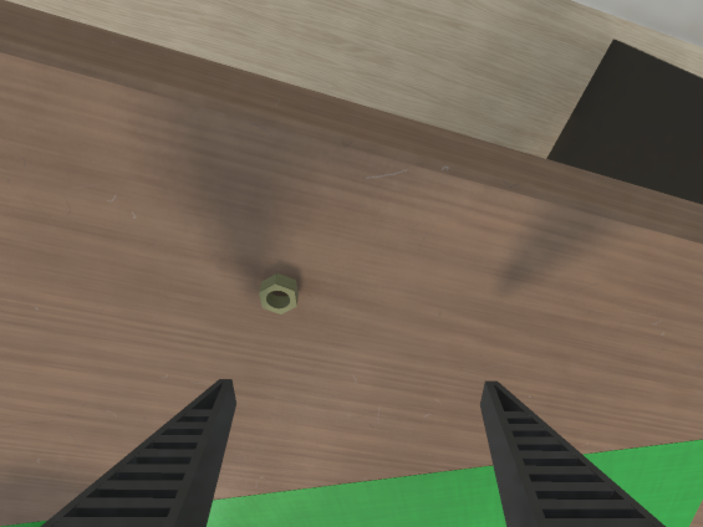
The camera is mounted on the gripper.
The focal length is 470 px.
Operator: Estimate the true distance between point (559, 169) and the nut at (278, 301).
Robot: 9.0 cm
Operator: how far away is the nut at (278, 301) from the camera in this shot
Robot: 13.3 cm
Operator: What depth would a depth sensor at the camera report for point (475, 337)?
Robot: 14.5 cm
Operator: If I'm looking through this camera, how far away is point (687, 471)?
Robot: 19.3 cm
Operator: Estimate the camera's range to point (335, 71).
Robot: 86.9 cm
Operator: Point (499, 66) is how far from the camera?
Robot: 86.2 cm
Operator: Please determine how far apart point (687, 471) and point (499, 66) are.
Robot: 82.2 cm
